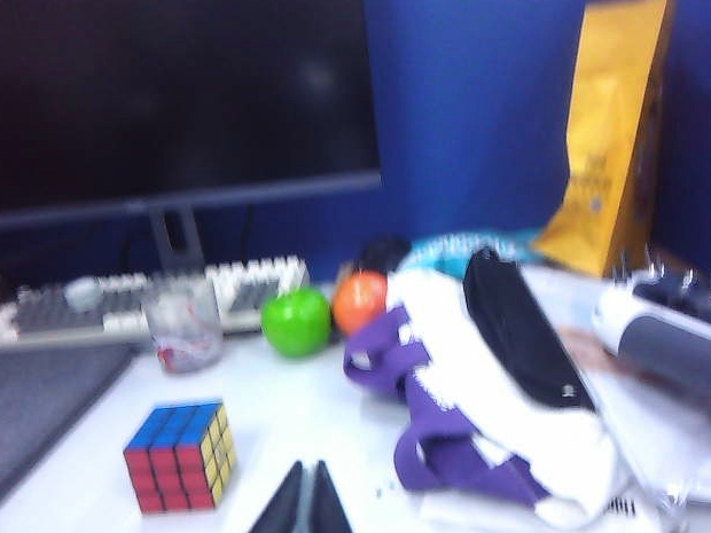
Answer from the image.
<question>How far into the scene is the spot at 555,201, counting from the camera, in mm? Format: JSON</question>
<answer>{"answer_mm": 761}</answer>
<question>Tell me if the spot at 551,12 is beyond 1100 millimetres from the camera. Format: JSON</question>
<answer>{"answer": false}</answer>
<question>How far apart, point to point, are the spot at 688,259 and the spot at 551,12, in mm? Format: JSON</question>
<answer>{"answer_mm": 356}</answer>
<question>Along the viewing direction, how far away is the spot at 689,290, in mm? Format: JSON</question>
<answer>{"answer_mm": 397}</answer>
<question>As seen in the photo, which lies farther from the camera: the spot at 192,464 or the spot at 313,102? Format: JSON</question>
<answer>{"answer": "spot at 313,102"}</answer>
